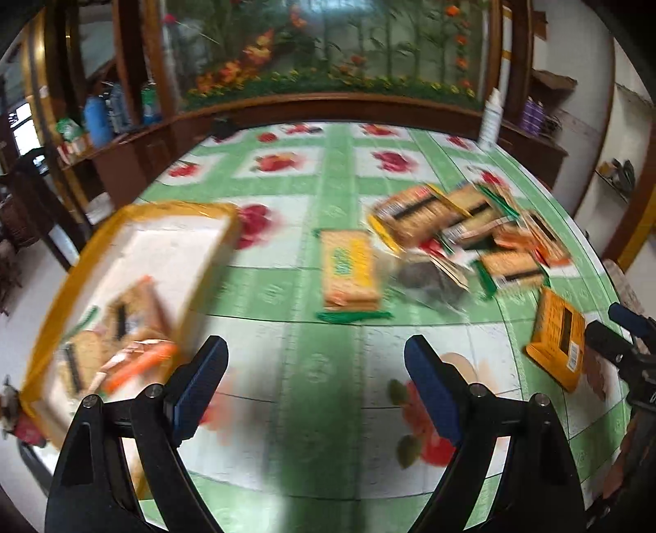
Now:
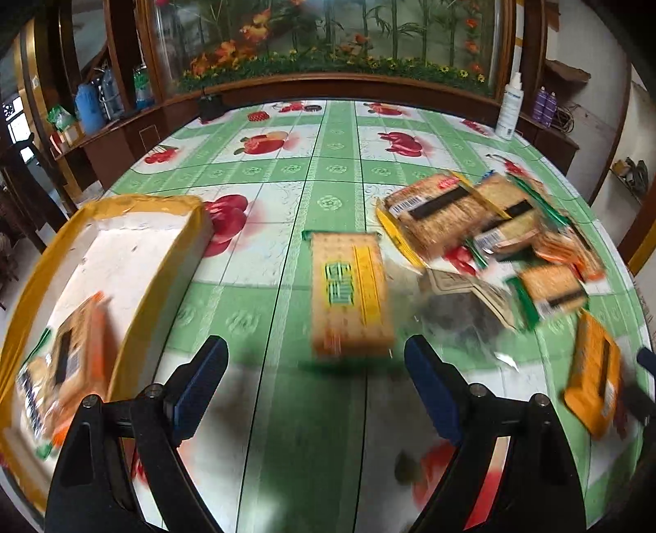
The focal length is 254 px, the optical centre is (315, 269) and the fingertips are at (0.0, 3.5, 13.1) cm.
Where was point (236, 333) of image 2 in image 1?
[267, 299]
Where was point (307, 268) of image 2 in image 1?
[317, 255]
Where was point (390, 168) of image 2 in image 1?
[380, 183]
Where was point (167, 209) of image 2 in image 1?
[204, 213]
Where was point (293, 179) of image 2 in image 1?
[304, 193]
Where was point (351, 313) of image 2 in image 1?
[350, 281]
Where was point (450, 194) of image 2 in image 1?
[424, 201]
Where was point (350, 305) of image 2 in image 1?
[349, 276]
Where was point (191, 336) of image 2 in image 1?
[232, 305]
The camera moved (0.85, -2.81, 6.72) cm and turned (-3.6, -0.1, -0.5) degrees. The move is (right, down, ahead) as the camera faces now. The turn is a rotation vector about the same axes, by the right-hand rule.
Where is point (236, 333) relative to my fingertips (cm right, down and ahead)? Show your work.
Match in image 1: (267, 299)
Lens distortion: small
Corrected for the turn = (267, 299) rotated by (3.6, 0.1, 0.5) degrees = (268, 282)
Disparity in y = 282 - 333 = -51 px
Pixels from centre = 282 - 269 = 13 px
Depth = (focal length × move down - pixels from centre × move ahead) / disparity = (254 × (-2.81) - 13 × 6.72) / (-51) = (-713.74 - 87.36) / (-51) = -801.1 / (-51) = 15.7 cm
Right of the camera ≈ -5.2 cm
Down from the camera ≈ 4.2 cm
From the fingertips = (right, down, depth) - fingertips = (-5.2, 4.2, 15.7) - (0.0, 3.5, 13.1) = (-5.2, 0.7, 2.6) cm
Between the fingers? no
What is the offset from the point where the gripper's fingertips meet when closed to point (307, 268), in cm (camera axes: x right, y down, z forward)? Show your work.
Match in image 1: (317, 255)
Lens distortion: small
Corrected for the turn = (317, 255) rotated by (3.6, 0.1, 0.5) degrees = (318, 239)
Disparity in y = 239 - 268 = -29 px
Pixels from centre = 239 - 269 = -30 px
Depth = (focal length × move down - pixels from centre × move ahead) / disparity = (254 × (-2.81) - (-30) × 6.72) / (-29) = (-713.74 - (-201.6)) / (-29) = -512.14 / (-29) = 17.7 cm
Right of the camera = (x - centre x) × depth / focal length = (307 - 315) × 17.7 / 254 = -0.6 cm
Down from the camera = (y - centre y) × depth / focal length = (268 - 269) × 17.7 / 254 = -0.1 cm
From the fingertips = (right, down, depth) - fingertips = (-0.6, -0.1, 17.7) - (0.0, 3.5, 13.1) = (-0.6, -3.6, 4.6) cm
Between the fingers? no
